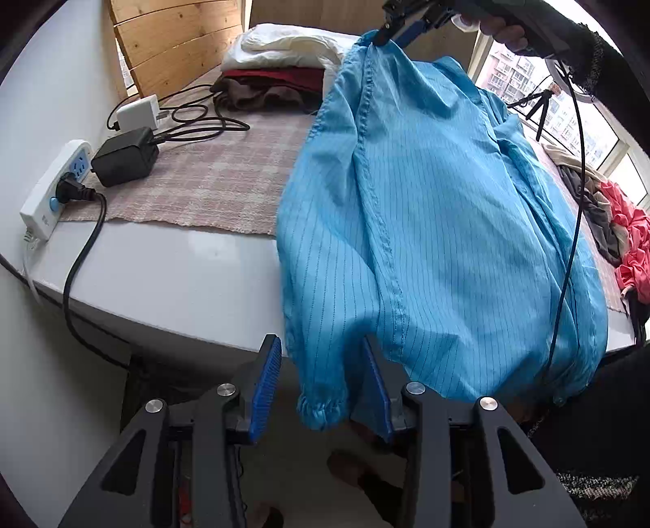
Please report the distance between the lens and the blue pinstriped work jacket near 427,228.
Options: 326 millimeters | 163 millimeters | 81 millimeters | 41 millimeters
163 millimeters
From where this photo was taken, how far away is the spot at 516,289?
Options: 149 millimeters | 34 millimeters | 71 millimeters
149 millimeters
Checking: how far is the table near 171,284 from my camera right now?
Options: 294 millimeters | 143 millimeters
143 millimeters
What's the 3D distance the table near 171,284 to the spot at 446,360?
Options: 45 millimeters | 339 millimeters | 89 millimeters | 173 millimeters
173 millimeters
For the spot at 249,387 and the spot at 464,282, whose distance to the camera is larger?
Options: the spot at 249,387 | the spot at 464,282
the spot at 464,282
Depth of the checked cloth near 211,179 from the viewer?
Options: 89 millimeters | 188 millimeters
188 millimeters
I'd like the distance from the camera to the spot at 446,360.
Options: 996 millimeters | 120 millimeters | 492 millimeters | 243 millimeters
120 millimeters
